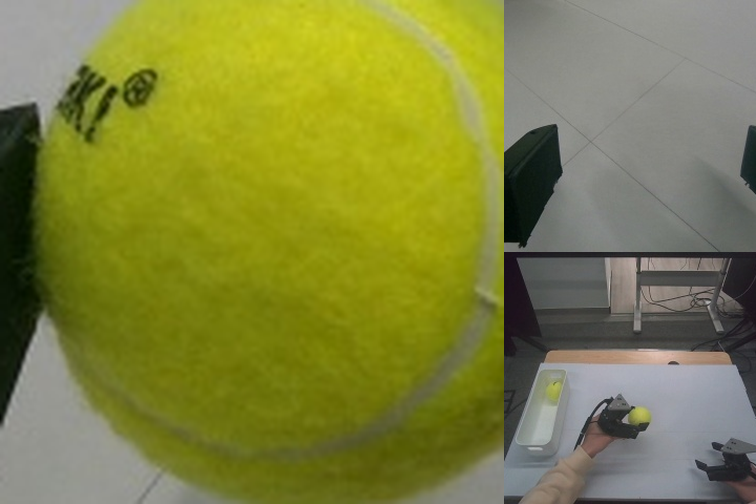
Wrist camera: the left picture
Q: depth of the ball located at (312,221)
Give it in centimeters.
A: 6.2 centimeters or so.
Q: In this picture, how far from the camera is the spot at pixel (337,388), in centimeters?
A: It's 6.6 centimeters away.
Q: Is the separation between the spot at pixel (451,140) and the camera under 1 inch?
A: no
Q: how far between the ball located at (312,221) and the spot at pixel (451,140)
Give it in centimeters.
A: roughly 1.3 centimeters
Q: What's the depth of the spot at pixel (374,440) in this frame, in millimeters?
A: I'd estimate 69 millimeters.
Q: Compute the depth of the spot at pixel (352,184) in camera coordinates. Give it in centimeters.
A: The depth is 6.2 centimeters.
